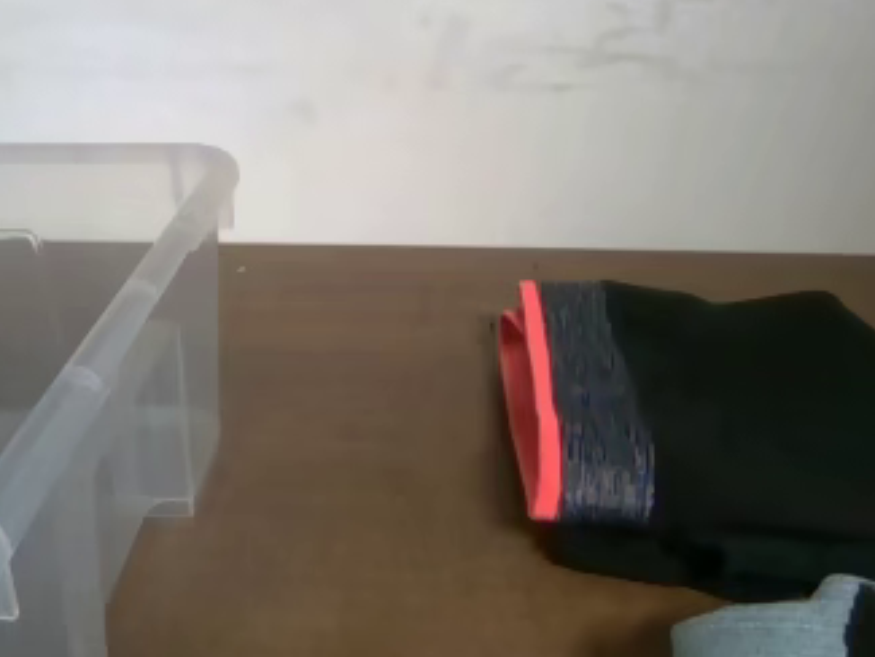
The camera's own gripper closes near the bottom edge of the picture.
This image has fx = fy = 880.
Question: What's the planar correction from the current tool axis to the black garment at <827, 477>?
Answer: Move the gripper 188 mm right and 130 mm down.

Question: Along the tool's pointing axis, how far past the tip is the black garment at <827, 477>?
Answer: Estimated 226 mm.

